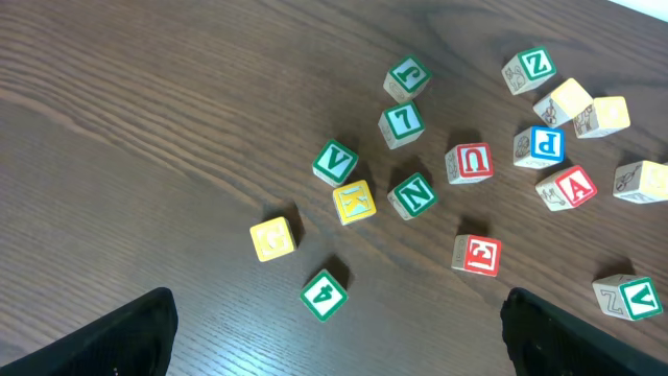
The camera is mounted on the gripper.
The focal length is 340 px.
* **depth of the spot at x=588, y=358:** 6.5 cm
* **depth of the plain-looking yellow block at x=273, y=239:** 28.1 cm
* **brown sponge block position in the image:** no brown sponge block in this image
